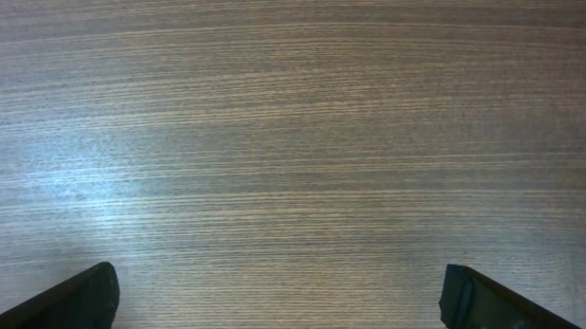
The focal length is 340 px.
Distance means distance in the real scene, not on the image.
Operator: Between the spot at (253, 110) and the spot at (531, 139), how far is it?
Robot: approx. 8.2in
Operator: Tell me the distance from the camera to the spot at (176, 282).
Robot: approx. 9.8in
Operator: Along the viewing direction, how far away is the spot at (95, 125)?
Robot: approx. 10.5in
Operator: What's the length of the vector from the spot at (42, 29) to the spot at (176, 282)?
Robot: approx. 9.3in
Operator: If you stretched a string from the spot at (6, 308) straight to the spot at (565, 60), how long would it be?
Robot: approx. 18.0in
